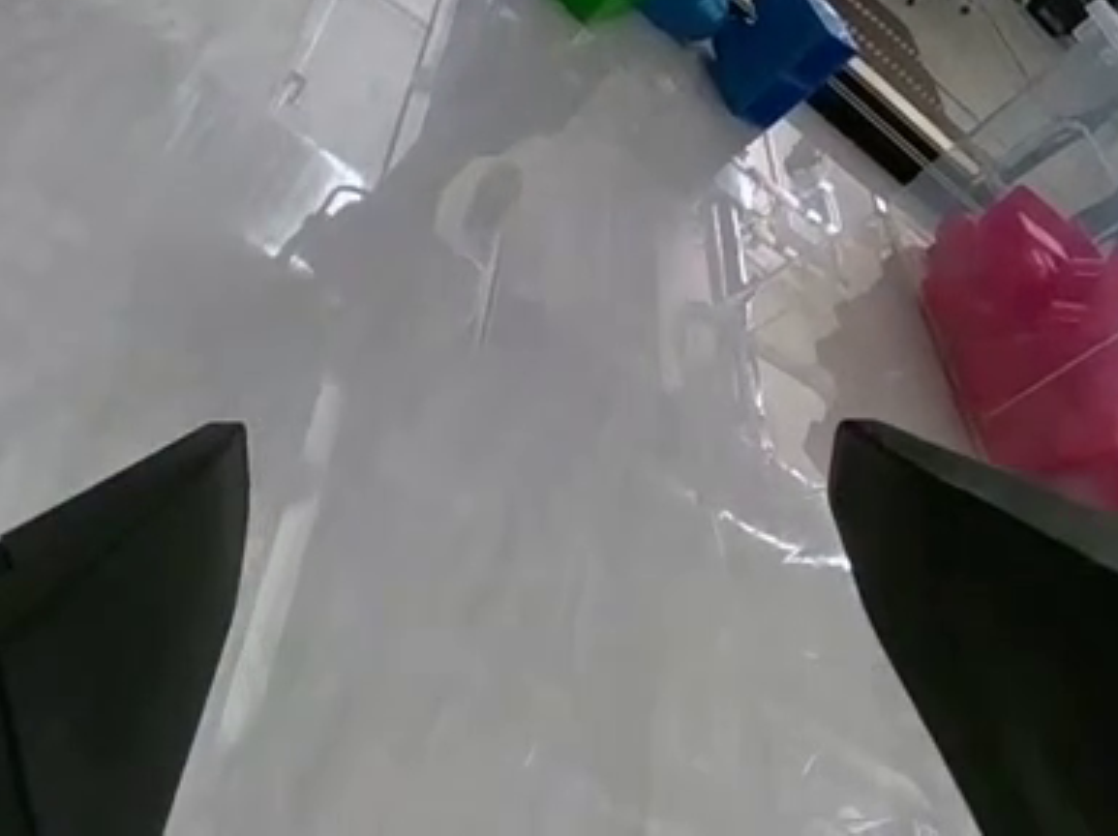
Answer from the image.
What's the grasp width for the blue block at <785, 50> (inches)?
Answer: approx. 2.7 in
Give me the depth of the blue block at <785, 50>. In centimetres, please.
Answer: approx. 47.9 cm
